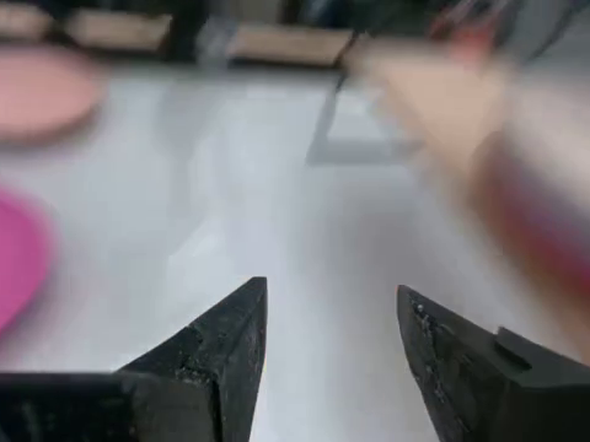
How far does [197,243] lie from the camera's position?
0.39 m

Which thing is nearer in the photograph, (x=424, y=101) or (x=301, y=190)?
(x=424, y=101)

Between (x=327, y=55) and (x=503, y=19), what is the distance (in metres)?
2.89

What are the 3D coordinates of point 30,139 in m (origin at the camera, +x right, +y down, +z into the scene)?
(-0.298, -0.092, 0.439)

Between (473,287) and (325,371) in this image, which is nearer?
(325,371)

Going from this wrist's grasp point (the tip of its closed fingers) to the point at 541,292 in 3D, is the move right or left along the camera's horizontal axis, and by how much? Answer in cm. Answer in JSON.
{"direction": "right", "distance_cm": 13.7}

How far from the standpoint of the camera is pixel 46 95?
49.4 cm

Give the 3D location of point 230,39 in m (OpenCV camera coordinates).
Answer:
(-0.116, -0.324, 0.709)

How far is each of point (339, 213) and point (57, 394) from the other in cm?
43.5

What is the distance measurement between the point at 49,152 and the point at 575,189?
1.562 feet

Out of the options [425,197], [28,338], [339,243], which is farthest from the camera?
[425,197]

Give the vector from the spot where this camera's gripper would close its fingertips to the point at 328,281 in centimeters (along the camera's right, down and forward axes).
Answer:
(2.4, 4.1, 28.2)

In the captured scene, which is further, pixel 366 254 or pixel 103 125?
pixel 103 125

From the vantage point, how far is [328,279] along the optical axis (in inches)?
15.49

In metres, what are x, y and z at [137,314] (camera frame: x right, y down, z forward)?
(-0.130, 0.077, 0.324)

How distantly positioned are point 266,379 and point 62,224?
240mm

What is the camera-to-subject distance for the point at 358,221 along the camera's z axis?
46.1cm

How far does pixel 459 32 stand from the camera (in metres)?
2.72

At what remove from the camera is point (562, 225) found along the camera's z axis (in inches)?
8.67

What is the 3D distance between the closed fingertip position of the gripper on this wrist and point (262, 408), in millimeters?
223

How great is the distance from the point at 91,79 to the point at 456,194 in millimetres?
474

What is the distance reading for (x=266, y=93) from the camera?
621 mm

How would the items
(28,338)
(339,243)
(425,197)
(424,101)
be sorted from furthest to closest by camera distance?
(425,197), (339,243), (424,101), (28,338)

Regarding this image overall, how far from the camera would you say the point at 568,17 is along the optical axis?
3157 millimetres

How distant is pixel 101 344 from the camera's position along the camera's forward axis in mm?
301

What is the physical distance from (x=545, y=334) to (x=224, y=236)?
339 millimetres

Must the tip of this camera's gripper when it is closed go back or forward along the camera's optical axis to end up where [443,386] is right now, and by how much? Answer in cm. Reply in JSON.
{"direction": "back", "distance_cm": 2.9}
